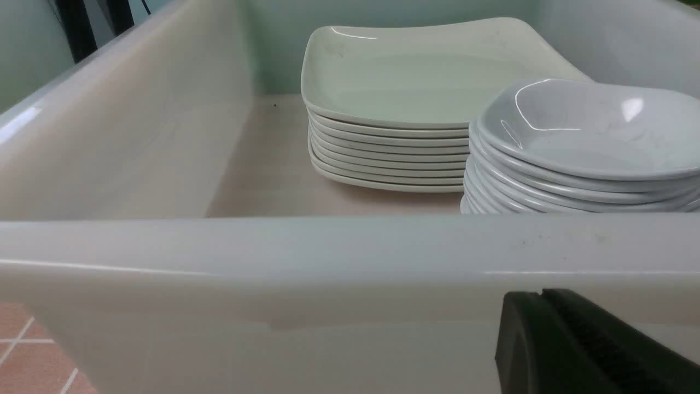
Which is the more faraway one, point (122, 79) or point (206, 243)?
point (122, 79)
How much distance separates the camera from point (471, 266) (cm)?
12.7 cm
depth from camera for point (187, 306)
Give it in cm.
13.8 cm
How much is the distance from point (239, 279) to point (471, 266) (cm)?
6.1 cm
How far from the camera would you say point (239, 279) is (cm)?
13.1 cm
